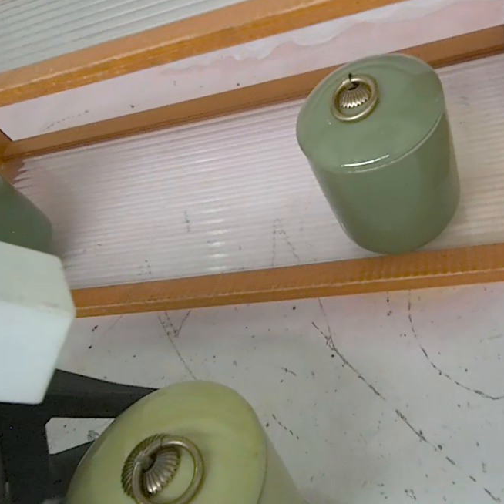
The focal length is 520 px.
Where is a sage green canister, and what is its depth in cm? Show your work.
Location: (373, 115)
Edges: (311, 167), (452, 143)
Span in pixels = sqrt((452 - 311)**2 + (167 - 143)**2) = 143 px
Physical span ~ 6.9 cm
Depth = focal length * physical span / span in pixels = 520 * 6.9 / 143 = 25.1 cm
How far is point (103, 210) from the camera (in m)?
0.438
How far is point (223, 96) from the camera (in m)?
0.441
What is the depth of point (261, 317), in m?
0.328
